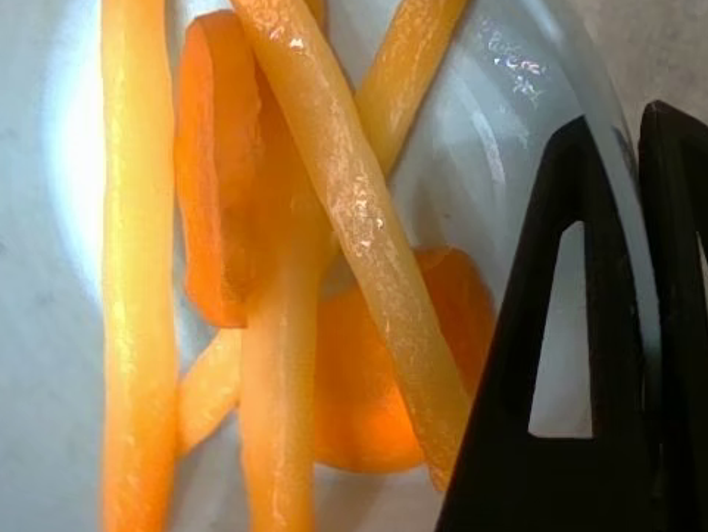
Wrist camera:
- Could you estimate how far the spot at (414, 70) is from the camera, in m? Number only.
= 0.135
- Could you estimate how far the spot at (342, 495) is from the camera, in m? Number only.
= 0.155
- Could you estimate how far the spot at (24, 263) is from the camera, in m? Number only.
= 0.168
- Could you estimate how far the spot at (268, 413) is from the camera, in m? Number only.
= 0.135
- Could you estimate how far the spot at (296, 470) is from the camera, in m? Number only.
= 0.137
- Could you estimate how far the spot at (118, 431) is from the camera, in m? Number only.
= 0.149
